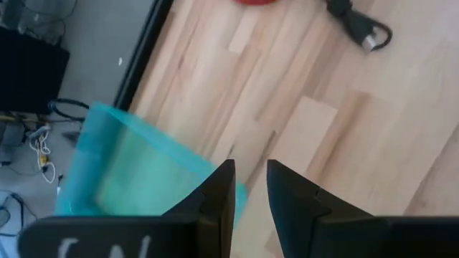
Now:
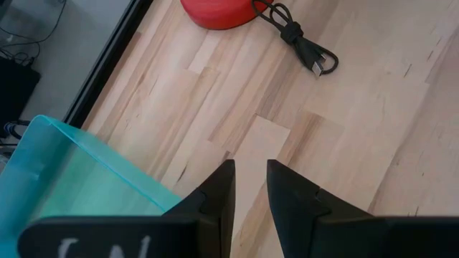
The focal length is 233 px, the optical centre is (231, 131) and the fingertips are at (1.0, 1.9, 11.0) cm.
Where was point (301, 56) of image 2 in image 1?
[349, 30]
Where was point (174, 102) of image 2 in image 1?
[217, 84]
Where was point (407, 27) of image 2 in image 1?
out of view
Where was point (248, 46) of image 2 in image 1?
[290, 21]
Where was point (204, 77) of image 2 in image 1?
[245, 57]
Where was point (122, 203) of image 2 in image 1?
[175, 180]
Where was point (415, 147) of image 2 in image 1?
out of view
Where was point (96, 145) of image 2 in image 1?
[146, 128]
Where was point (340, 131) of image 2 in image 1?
[391, 110]
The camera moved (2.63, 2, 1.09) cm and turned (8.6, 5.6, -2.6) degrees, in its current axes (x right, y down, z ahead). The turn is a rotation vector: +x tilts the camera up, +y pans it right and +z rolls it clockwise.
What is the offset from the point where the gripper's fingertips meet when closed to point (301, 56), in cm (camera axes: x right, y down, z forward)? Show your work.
Same point in image 1: (349, 30)
Lens distortion: small
Corrected for the turn = (349, 30) rotated by (-8.6, -5.6, 2.6) degrees = (320, 77)
Disparity in y = 77 − 56 = 21 px
Pixels from centre = 77 − 131 = -54 px
Depth = (focal length × move down − pixels from centre × move ahead) ÷ disparity = (233 × 2 − (-54) × 1.09) ÷ 21 = (466 − (-58.86)) ÷ 21 = 524.86 ÷ 21 = 25.0 cm
Right of the camera = (x − centre x) × depth ÷ focal length = (301 − 231) × 25.0 ÷ 233 = 7.5 cm
Down from the camera = (y − centre y) × depth ÷ focal length = (56 − 131) × 25.0 ÷ 233 = -8.0 cm
Offset = (right, down, depth) − fingertips = (7.5, -8.0, 25.0) − (1.0, 1.9, 11.0) = (6.5, -9.9, 14.0) cm
If I closed now, would that point be between the fingertips? no
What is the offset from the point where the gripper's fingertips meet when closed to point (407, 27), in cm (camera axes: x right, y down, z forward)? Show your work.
Same point in image 1: out of view, so can't triangulate
Depth ≈ 22.7 cm
Right of the camera ≈ 17.4 cm
Down from the camera ≈ -10.2 cm
Offset = (right, down, depth) − fingertips = (17.4, -10.2, 22.7) − (1.0, 1.9, 11.0) = (16.4, -12.1, 11.7) cm
If I closed now, would that point be between the fingertips? no
